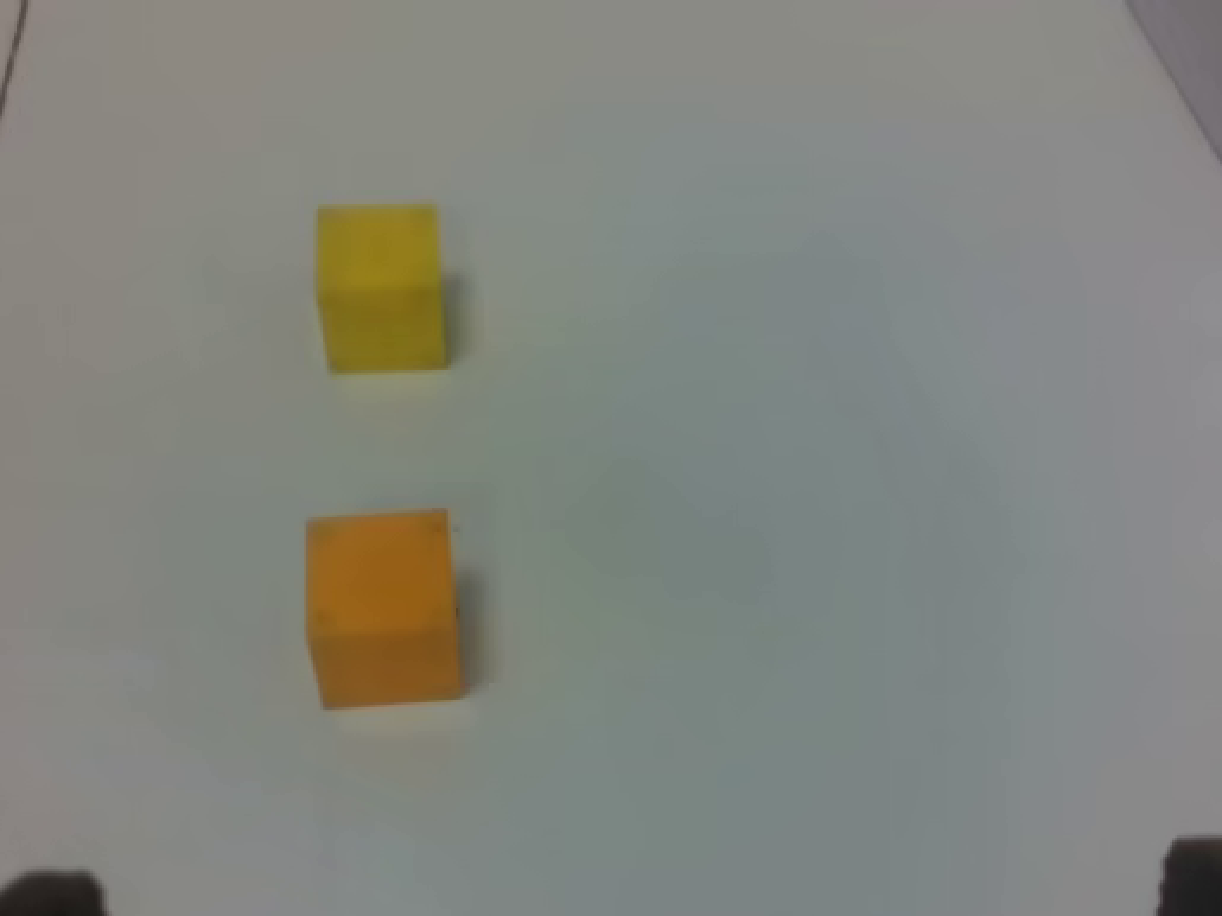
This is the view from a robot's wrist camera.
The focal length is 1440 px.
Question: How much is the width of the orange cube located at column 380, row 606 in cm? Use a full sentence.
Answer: The span of the orange cube located at column 380, row 606 from edge to edge is 3.9cm.

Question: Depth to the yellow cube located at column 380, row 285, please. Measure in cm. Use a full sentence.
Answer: From the lens, the yellow cube located at column 380, row 285 is about 46.1cm away.

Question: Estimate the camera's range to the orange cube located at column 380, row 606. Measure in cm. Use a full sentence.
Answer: Looking through the camera, the orange cube located at column 380, row 606 is about 38.3cm away.

